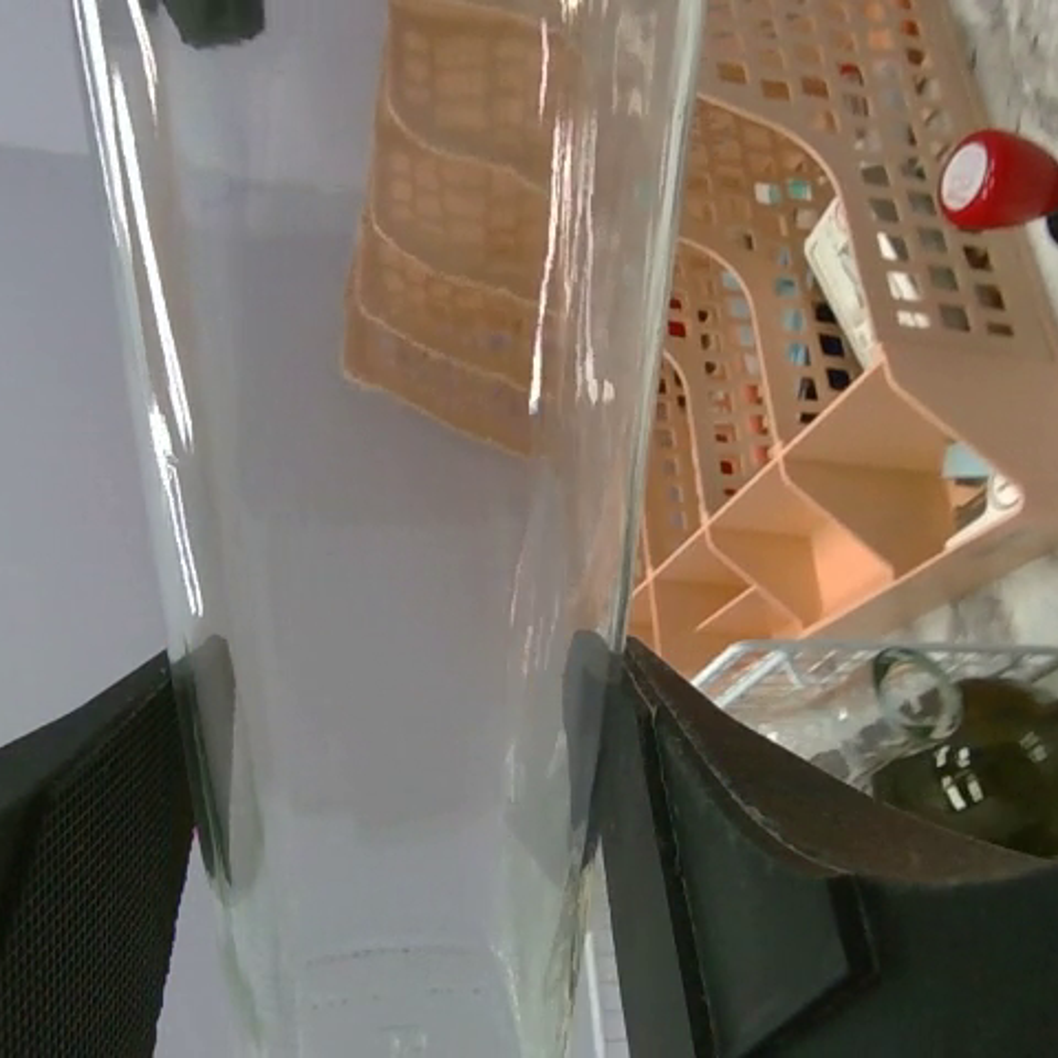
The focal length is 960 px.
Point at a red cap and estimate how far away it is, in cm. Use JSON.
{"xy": [1001, 175], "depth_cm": 34.1}
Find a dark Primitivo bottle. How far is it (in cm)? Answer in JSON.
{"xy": [988, 783], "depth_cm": 33.6}
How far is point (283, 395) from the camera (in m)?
0.090
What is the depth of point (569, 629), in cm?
10.9
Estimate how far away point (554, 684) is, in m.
0.111
